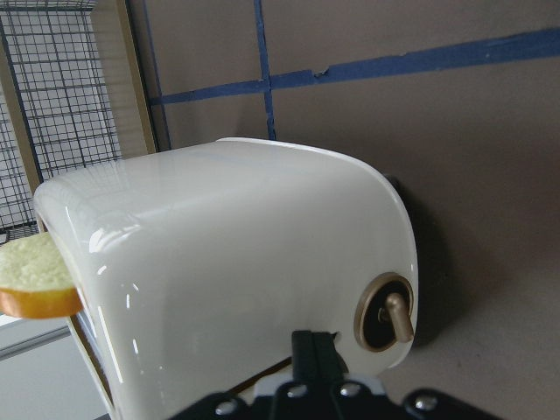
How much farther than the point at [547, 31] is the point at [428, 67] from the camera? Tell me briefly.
By about 4.4 centimeters.
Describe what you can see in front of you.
A glossy, pale toaster with a round control on its side fills much of your view, and a slice of bread sticks out of it. Behind it is a brownish surface marked with strips of blue tape, and there is a framed wire mesh at the upper left. Part of your dark gripper shows at the bottom edge.
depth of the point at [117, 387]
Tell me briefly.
It's 14.8 centimeters away.
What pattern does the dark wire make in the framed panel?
The wire forms a grid of small rectangular openings.
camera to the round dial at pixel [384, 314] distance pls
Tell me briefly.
The camera is 19.5 centimeters from the round dial at pixel [384, 314].
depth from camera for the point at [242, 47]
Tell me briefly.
Roughly 31.7 centimeters.
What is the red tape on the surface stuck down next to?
The tape on the surface is blue, not red, and it runs beside the toaster.
